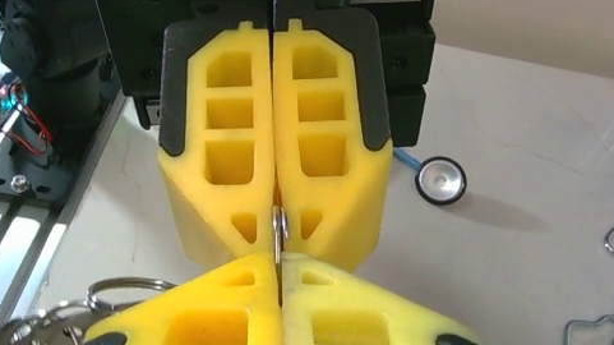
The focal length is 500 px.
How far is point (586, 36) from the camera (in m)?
0.721
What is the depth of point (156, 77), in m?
0.159
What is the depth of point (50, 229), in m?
0.372
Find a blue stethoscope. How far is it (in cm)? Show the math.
Pixel: (439, 179)
Edges: (424, 199), (432, 157)
Size in pixels = sqrt((432 - 424)^2 + (199 - 157)^2) = 43 px
Physical size ≈ 4.0 cm
Depth = focal length * physical size / size in pixels = 500 * 4.0 / 43 = 46.5 cm
